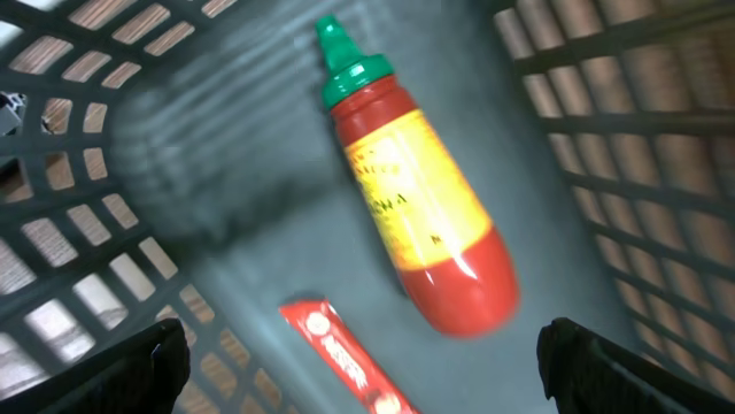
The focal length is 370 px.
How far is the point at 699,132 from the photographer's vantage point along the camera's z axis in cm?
13.3

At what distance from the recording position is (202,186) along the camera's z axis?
230 millimetres

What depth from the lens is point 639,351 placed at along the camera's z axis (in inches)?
10.35

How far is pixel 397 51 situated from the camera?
0.711 feet

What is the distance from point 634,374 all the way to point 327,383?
236 mm

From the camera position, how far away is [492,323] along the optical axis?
0.195 metres

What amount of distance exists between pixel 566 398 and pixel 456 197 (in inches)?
4.40

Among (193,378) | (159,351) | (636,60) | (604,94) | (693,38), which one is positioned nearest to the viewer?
(159,351)

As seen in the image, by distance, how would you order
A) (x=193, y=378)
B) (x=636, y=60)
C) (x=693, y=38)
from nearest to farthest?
1. (x=693, y=38)
2. (x=636, y=60)
3. (x=193, y=378)

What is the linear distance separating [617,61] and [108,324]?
0.250 meters

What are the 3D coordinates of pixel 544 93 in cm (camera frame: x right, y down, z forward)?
(9.7, -6.3, 20.4)

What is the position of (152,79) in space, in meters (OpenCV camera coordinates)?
(-0.123, -0.073, 0.210)

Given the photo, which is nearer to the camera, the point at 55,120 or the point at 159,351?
the point at 159,351

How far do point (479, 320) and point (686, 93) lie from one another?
129 millimetres

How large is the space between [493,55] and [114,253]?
0.773 feet

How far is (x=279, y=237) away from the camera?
0.241 m

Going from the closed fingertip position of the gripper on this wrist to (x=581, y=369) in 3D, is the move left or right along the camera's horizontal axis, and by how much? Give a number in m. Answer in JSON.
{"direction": "right", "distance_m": 0.048}

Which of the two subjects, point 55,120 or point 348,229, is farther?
point 348,229

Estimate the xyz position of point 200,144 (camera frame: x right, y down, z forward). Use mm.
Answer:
(-102, -38, 224)

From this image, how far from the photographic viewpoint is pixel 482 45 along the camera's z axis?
216 mm

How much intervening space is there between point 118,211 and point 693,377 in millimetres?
353

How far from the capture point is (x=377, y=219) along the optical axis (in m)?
0.199

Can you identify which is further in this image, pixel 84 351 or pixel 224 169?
pixel 224 169

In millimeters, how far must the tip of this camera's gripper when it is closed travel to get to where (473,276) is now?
106

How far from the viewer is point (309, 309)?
250 mm

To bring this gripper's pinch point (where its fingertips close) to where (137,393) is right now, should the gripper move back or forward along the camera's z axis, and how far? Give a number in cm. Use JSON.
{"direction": "back", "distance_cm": 1.8}

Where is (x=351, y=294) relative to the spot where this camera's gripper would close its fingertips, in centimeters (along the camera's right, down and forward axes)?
(-1.1, 2.5, 15.8)
